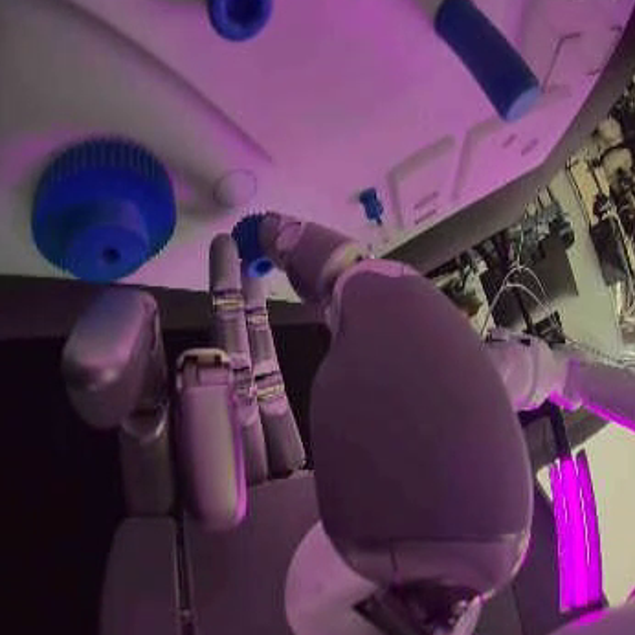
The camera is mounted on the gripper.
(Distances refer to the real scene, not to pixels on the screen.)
Tell me the distance between the point at (371, 107) and the point at (265, 140). Use a full sentence.
Answer:
The straight-line distance between the point at (371, 107) and the point at (265, 140) is 1.9 in.
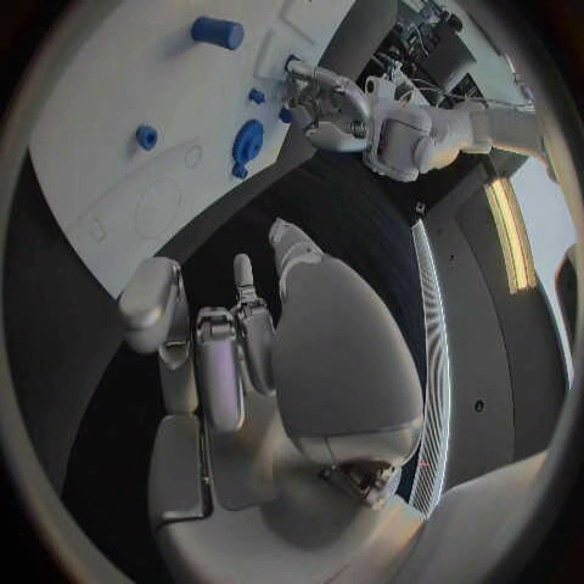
Tell me the distance between the point at (409, 209) and the point at (299, 190). Use a full sentence.
Answer:
The straight-line distance between the point at (409, 209) and the point at (299, 190) is 83.0 in.
